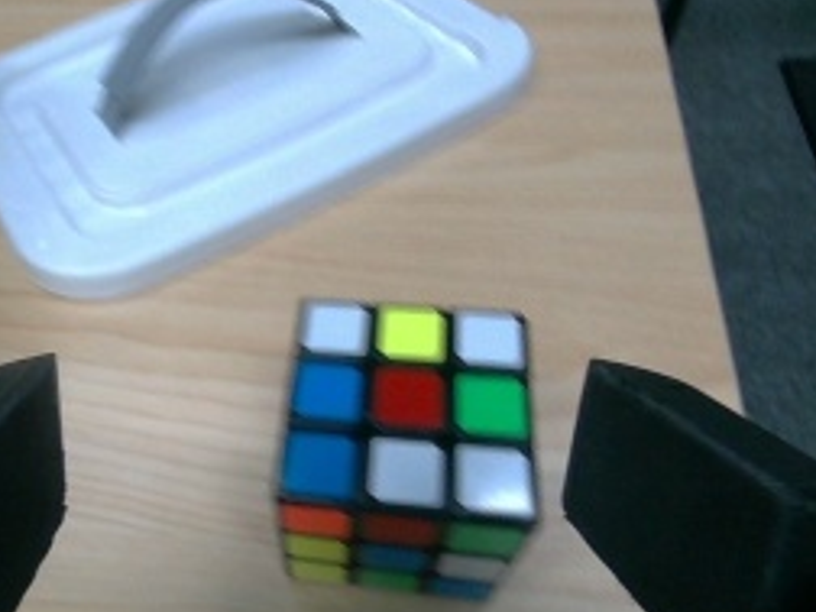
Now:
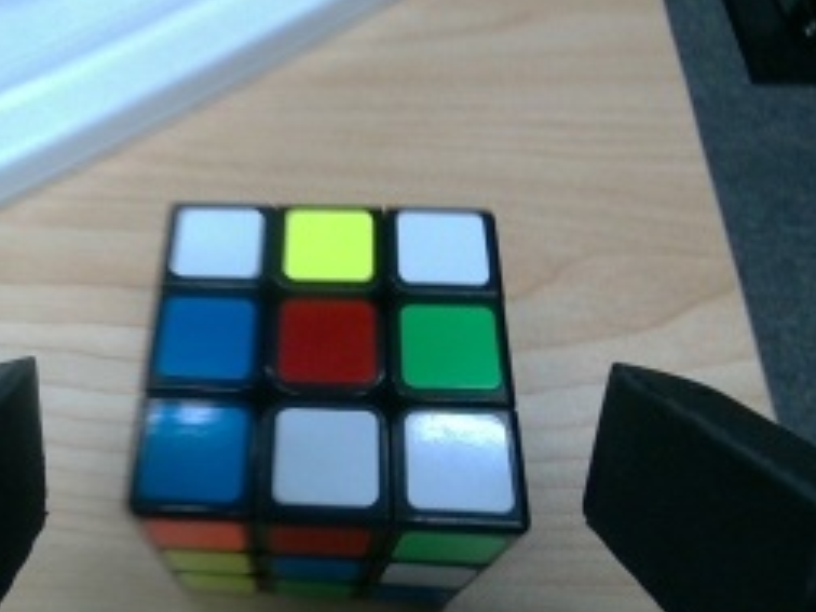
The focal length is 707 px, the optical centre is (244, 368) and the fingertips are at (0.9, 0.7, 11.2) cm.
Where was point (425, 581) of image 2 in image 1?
[469, 573]
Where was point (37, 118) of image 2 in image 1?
[182, 220]
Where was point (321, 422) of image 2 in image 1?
[403, 450]
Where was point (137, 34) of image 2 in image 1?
[260, 158]
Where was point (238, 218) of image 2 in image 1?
[351, 313]
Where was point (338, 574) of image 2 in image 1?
[408, 565]
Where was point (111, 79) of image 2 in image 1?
[240, 193]
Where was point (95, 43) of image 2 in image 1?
[227, 164]
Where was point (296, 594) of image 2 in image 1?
[375, 585]
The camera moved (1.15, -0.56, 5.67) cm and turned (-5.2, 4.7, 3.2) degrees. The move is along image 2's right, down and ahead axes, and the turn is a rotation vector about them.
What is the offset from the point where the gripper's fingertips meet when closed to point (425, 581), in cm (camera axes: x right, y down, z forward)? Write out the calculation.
Match in image 1: (469, 573)
Lens distortion: small
Corrected for the turn = (469, 573) rotated by (5.2, -4.7, -3.2) degrees = (411, 491)
Shift in y = 491 - 581 = -90 px
Pixels from centre = 491 - 368 = 123 px
Depth = (focal length * move down - pixels from centre * move ahead) / shift = (707 * (-0.56) - 123 * 5.67) / (-90) = (-395.92 - 697.41) / (-90) = -1093.33 / (-90) = 12.1 cm
Right of the camera = (x - centre x) * depth / focal length = (425 - 244) * 12.1 / 707 = 3.1 cm
Down from the camera = (y - centre y) * depth / focal length = (581 - 368) * 12.1 / 707 = 3.6 cm
From the fingertips = (right, down, depth) - fingertips = (3.1, 3.6, 12.1) - (0.9, 0.7, 11.2) = (2.2, 2.9, 0.9) cm
Would closing now pinch that exact spot? no
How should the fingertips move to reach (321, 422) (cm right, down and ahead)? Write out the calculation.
Match in image 1: (403, 450)
Lens distortion: small
Corrected for the turn = (403, 450) rotated by (5.2, -4.7, -3.2) degrees = (345, 378)
Shift in y = 378 - 422 = -44 px
Pixels from centre = 378 - 368 = 10 px
Depth = (focal length * move down - pixels from centre * move ahead) / shift = (707 * (-0.56) - 10 * 5.67) / (-44) = (-395.92 - 56.7) / (-44) = -452.62 / (-44) = 10.3 cm
Right of the camera = (x - centre x) * depth / focal length = (321 - 244) * 10.3 / 707 = 1.1 cm
Down from the camera = (y - centre y) * depth / focal length = (422 - 368) * 10.3 / 707 = 0.8 cm
From the fingertips = (right, down, depth) - fingertips = (1.1, 0.8, 10.3) - (0.9, 0.7, 11.2) = (0.2, 0.1, -0.9) cm
Would closing now pinch that exact spot? yes
